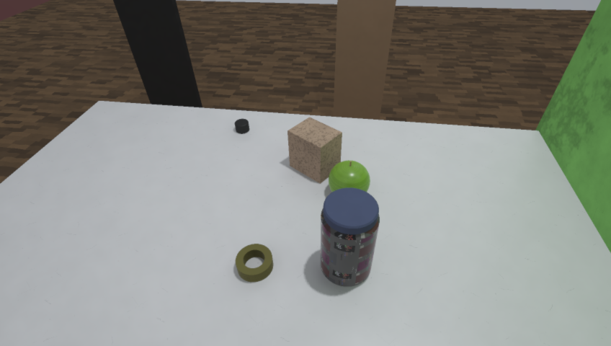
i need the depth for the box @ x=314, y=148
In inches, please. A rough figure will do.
24 inches.

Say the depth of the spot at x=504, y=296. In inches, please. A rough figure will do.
19 inches.

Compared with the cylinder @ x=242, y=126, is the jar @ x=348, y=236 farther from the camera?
No.

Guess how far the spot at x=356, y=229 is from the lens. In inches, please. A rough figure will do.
16 inches.

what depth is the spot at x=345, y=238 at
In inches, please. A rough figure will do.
16 inches.

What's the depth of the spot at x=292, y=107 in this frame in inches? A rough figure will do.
105 inches.

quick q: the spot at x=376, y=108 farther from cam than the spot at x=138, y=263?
Yes.

